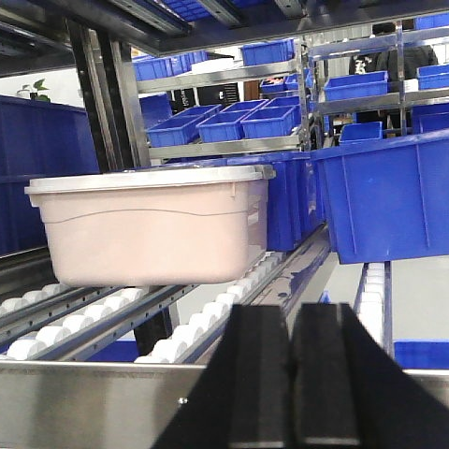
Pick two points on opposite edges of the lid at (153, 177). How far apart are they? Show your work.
True size ≈ 31.7 cm
Edges: (28, 186), (267, 170)
Apparent size = √((267 − 28)² + (186 − 170)²) = 240 px
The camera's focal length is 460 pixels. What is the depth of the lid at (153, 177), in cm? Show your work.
Distance from the camera = focal length × true size / apparent size = 460 × 31.7 / 240 = 60.8 cm
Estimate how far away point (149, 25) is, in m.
1.074
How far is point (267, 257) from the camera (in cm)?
74.0
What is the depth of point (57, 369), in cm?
32.5
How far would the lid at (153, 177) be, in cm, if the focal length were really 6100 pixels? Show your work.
Distance from the camera = focal length × true size / apparent size = 6100 × 31.7 / 240 = 805.7 cm
